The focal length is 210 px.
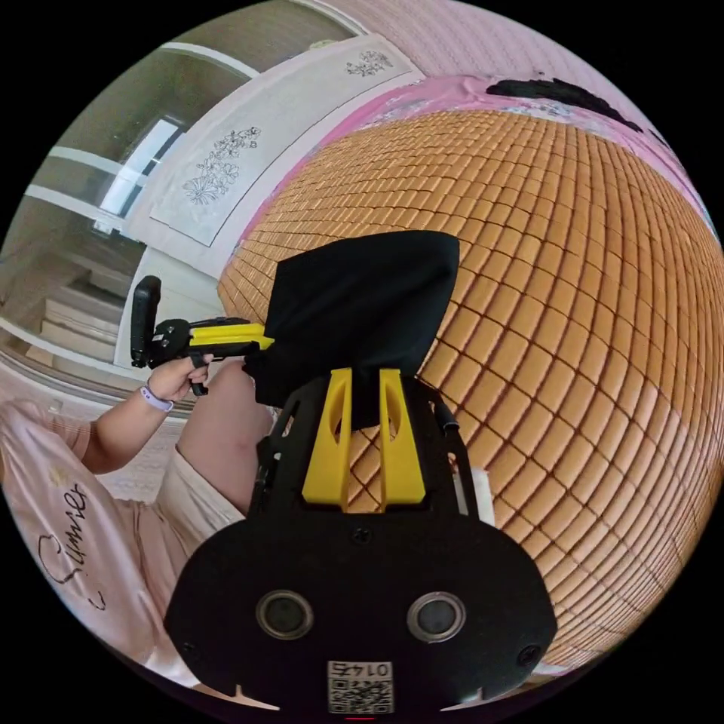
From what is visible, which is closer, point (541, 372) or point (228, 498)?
point (541, 372)

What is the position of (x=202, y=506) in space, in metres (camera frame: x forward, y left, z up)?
(0.232, 0.249, -0.211)

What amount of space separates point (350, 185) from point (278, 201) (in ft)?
1.555

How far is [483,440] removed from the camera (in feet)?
0.511

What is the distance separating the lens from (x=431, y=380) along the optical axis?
0.637ft

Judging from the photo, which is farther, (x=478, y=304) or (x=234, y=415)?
(x=234, y=415)

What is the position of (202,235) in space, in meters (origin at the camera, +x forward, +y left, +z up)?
(0.691, 0.738, 0.617)

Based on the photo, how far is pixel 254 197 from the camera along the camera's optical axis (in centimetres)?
72.3

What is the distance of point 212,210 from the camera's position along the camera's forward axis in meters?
0.648

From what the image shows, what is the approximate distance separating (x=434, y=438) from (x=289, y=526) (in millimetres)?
58

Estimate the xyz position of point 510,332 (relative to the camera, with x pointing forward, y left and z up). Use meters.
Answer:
(0.161, -0.133, 0.034)

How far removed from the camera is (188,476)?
253 mm

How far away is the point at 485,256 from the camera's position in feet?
0.613

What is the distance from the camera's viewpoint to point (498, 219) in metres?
0.185

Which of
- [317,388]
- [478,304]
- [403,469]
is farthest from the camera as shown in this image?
[478,304]

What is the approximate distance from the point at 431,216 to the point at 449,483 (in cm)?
31.3

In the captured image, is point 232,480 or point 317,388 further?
point 232,480

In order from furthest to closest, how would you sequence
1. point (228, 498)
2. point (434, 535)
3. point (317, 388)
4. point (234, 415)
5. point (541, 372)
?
1. point (234, 415)
2. point (228, 498)
3. point (541, 372)
4. point (317, 388)
5. point (434, 535)

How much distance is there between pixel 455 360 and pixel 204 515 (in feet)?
1.323

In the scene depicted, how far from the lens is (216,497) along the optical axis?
256mm

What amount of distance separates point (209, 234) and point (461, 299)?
110.6 centimetres

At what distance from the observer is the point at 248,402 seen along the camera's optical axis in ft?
1.278

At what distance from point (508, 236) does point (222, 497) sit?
0.536 metres
